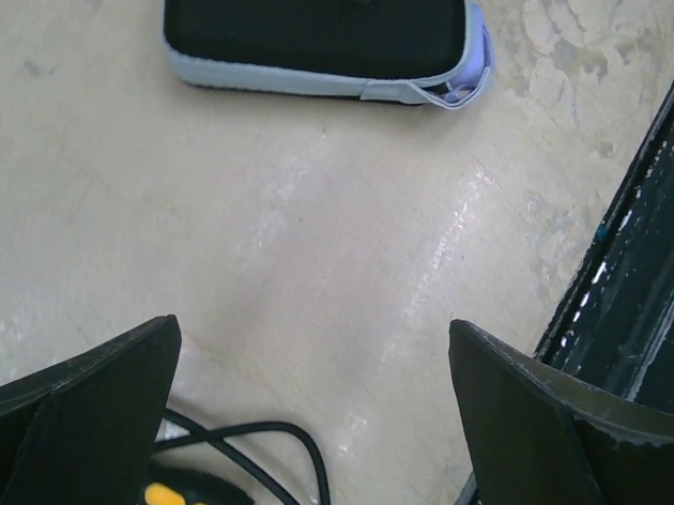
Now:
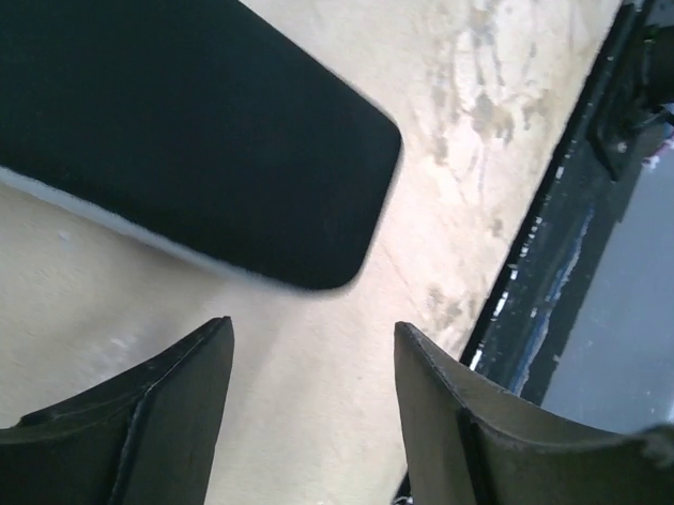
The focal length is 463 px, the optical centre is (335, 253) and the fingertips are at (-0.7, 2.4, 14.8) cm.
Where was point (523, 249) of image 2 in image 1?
[648, 171]
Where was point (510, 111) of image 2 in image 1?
[600, 51]
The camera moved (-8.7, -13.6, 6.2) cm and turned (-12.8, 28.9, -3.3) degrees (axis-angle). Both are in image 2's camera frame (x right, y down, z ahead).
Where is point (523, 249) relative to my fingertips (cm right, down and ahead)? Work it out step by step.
Same point in image 1: (648, 171)
Lens distortion: small
Without the rotation = (648, 171) rotated by (12.8, -28.9, 3.3) degrees = (391, 92)
Disparity in y = 92 - 249 = -157 px
Pixels from centre = 92 - 253 = -161 px
Depth = (focal length × move down - pixels from centre × move ahead) / disparity = (463 × (-13.6) - (-161) × 6.2) / (-157) = (-6296.8 - (-998.2)) / (-157) = -5298.6 / (-157) = 33.7 cm
Right of the camera = (x - centre x) × depth / focal length = (523 - 335) × 33.7 / 463 = 13.7 cm
Down from the camera = (y - centre y) × depth / focal length = (249 - 253) × 33.7 / 463 = -0.3 cm
Offset = (right, down, depth) - fingertips = (13.7, -0.3, 33.7) - (-0.7, 2.4, 14.8) = (14.4, -2.7, 18.9) cm
Between the fingers? no
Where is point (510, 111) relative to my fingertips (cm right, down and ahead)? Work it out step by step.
Same point in image 1: (600, 51)
Lens distortion: small
Without the rotation = (600, 51) rotated by (12.8, -28.9, 3.3) degrees = (369, -36)
Disparity in y = -36 - 111 = -147 px
Pixels from centre = -36 - 253 = -289 px
Depth = (focal length × move down - pixels from centre × move ahead) / disparity = (463 × (-13.6) - (-289) × 6.2) / (-147) = (-6296.8 - (-1791.8)) / (-147) = -4505 / (-147) = 30.6 cm
Right of the camera = (x - centre x) × depth / focal length = (510 - 335) × 30.6 / 463 = 11.6 cm
Down from the camera = (y - centre y) × depth / focal length = (111 - 253) × 30.6 / 463 = -9.4 cm
Offset = (right, down, depth) - fingertips = (11.6, -9.4, 30.6) - (-0.7, 2.4, 14.8) = (12.3, -11.8, 15.8) cm
Between the fingers? no
